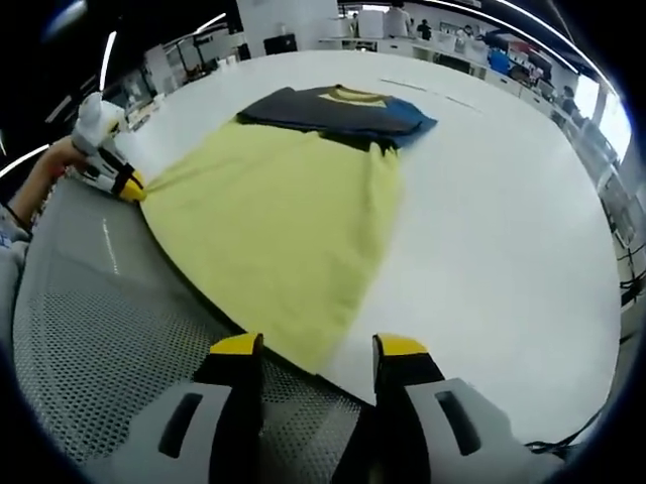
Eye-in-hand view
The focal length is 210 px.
Q: Check if the spot at (222, 234) is closer to camera than the spot at (418, 260).
A: No
Q: Depth of the spot at (318, 86) minus depth of the spot at (271, 155)? Tell me briefly.
A: Roughly 16.1 centimeters farther from the camera.
Q: Between the spot at (405, 100) and the spot at (448, 226), what's closest to the camera? Tell me briefly.
A: The spot at (448, 226) sits closer.
Q: how far the spot at (271, 155) from the spot at (448, 226)
Tell me briefly.
A: Looks like 21.8 centimeters.
Q: From where this photo was taken, how far away is the spot at (318, 274)? Tell me briefly.
A: The camera is 15.4 centimeters from the spot at (318, 274).
Q: What is the distance between the spot at (405, 100) and the spot at (318, 86), measured point to point? Tell me briefly.
A: Approximately 21.1 centimeters.
